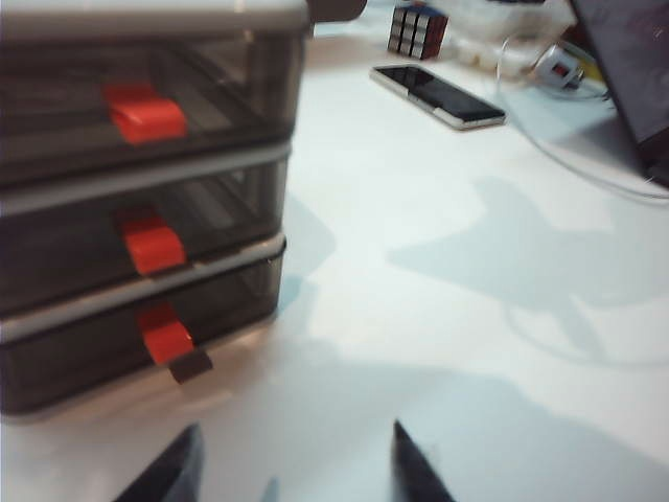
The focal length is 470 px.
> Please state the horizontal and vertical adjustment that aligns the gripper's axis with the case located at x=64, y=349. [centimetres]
9.7 cm left, 4.0 cm down
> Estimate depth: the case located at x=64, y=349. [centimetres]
About 18.0 cm
